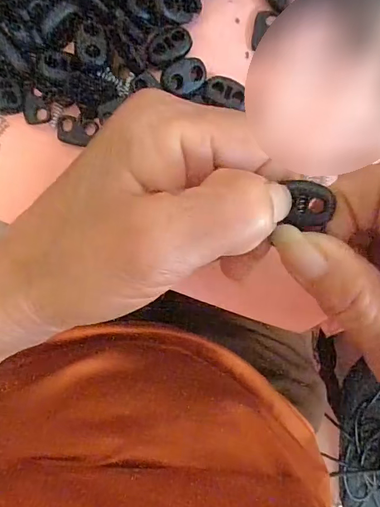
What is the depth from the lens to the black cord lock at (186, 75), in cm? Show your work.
Edge pixels: (160, 77), (206, 77)
Physical size across the view ≈ 2.1 cm
Apparent size = 206 - 160 = 46 px
Focal length ≈ 410 px
Distance = focal length * physical size / apparent size = 410 * 2.1 / 46 = 18.7 cm
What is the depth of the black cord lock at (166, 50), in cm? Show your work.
Edge pixels: (147, 59), (189, 34)
Physical size across the view ≈ 2.1 cm
Apparent size = sqrt((189 - 147)^2 + (59 - 34)^2) = 49 px
Distance = focal length * physical size / apparent size = 410 * 2.1 / 49 = 17.6 cm
